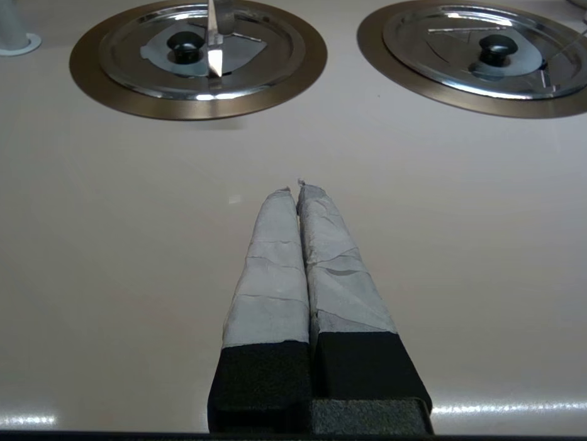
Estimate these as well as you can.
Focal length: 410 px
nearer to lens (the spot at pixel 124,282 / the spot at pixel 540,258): the spot at pixel 124,282
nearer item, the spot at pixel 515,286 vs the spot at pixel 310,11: the spot at pixel 515,286
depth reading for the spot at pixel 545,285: 0.306 m
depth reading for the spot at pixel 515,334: 0.277 m
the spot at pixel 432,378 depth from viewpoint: 0.253 m
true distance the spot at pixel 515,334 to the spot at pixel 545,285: 0.053 m
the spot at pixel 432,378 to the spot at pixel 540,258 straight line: 0.139 m
